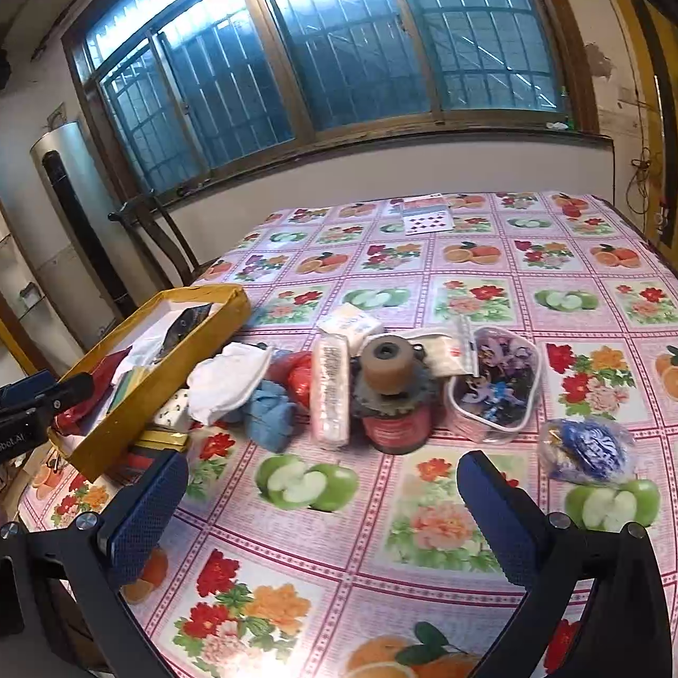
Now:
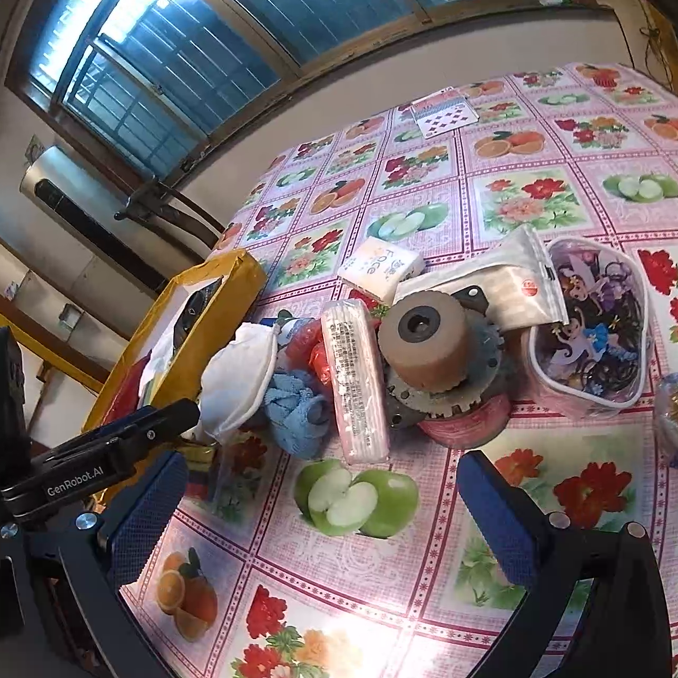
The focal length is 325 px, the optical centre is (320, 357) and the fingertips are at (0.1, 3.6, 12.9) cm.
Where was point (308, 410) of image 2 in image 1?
[284, 410]
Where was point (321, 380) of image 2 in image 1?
[296, 392]
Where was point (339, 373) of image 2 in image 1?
[323, 378]
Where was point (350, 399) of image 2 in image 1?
[328, 396]
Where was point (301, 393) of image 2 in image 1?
[280, 398]
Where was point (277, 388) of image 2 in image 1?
[264, 390]
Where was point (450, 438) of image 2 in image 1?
[385, 444]
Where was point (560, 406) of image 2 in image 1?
[467, 432]
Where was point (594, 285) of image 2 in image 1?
[502, 358]
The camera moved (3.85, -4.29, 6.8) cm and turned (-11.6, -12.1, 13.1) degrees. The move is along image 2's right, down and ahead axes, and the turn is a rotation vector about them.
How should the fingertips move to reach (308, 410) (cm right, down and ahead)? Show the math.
Match in image 1: (284, 410)
Lens distortion: small
Without the rotation = (284, 410) rotated by (11.6, 12.1, -13.1) degrees = (358, 343)
Shift in y = 343 − 410 = -67 px
Pixels from centre = 343 − 357 = -14 px
Depth = (focal length × move down − pixels from centre × move ahead) ÷ shift = (325 × (-4.29) − (-14) × 6.8) ÷ (-67) = (-1394.25 − (-95.2)) ÷ (-67) = -1299.05 ÷ (-67) = 19.4 cm
Right of the camera = (x − centre x) × depth ÷ focal length = (308 − 320) × 19.4 ÷ 325 = -0.7 cm
Down from the camera = (y − centre y) × depth ÷ focal length = (410 − 357) × 19.4 ÷ 325 = 3.2 cm
From the fingertips = (right, down, depth) − fingertips = (-0.7, 3.2, 19.4) − (0.1, 3.6, 12.9) = (-0.8, -0.4, 6.5) cm
Between the fingers? no
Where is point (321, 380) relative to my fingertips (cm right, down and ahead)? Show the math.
Match in image 1: (296, 392)
Lens distortion: small
Without the rotation = (296, 392) rotated by (11.6, 12.1, -13.1) degrees = (366, 323)
Shift in y = 323 − 380 = -57 px
Pixels from centre = 323 − 357 = -34 px
Depth = (focal length × move down − pixels from centre × move ahead) ÷ shift = (325 × (-4.29) − (-34) × 6.8) ÷ (-57) = (-1394.25 − (-231.2)) ÷ (-57) = -1163.05 ÷ (-57) = 20.4 cm
Right of the camera = (x − centre x) × depth ÷ focal length = (321 − 320) × 20.4 ÷ 325 = 0.1 cm
Down from the camera = (y − centre y) × depth ÷ focal length = (380 − 357) × 20.4 ÷ 325 = 1.4 cm
From the fingertips = (right, down, depth) − fingertips = (0.1, 1.4, 20.4) − (0.1, 3.6, 12.9) = (0.0, -2.2, 7.5) cm
Between the fingers? no
